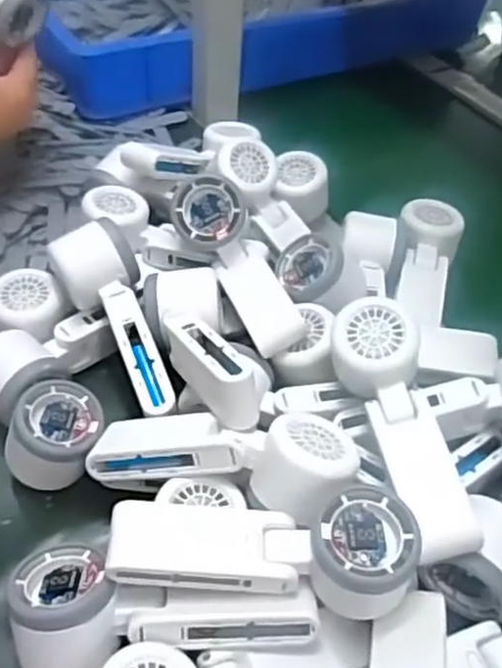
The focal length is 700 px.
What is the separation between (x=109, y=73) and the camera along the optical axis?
2.404 feet

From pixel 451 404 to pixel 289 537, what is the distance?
0.14 metres

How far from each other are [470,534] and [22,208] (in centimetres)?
47.6

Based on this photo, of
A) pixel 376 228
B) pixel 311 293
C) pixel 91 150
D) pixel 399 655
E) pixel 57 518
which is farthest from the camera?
pixel 91 150

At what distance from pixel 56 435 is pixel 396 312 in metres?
0.23

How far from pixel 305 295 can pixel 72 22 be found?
0.58m

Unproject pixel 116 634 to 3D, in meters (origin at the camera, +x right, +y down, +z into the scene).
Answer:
(-0.073, 0.162, 0.388)

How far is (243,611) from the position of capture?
390mm

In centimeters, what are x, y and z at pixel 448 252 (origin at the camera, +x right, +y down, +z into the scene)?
(17.5, -7.3, 62.7)

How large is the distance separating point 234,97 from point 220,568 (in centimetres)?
53.3

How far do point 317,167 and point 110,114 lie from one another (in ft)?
0.86

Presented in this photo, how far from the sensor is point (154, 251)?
588 millimetres

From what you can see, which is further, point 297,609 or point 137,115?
point 137,115

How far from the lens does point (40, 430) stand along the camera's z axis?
17.73 inches

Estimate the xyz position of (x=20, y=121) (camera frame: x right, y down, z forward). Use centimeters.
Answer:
(-20.3, -18.7, 60.3)

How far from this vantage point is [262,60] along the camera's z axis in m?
0.84

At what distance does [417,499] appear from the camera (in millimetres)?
420

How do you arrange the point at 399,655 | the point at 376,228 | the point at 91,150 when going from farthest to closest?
the point at 91,150, the point at 376,228, the point at 399,655

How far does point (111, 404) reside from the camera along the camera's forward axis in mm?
560

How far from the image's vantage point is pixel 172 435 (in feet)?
1.45

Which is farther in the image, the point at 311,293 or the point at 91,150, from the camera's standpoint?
the point at 91,150

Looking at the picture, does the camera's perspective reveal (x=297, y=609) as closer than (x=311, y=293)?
Yes

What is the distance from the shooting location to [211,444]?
16.77 inches
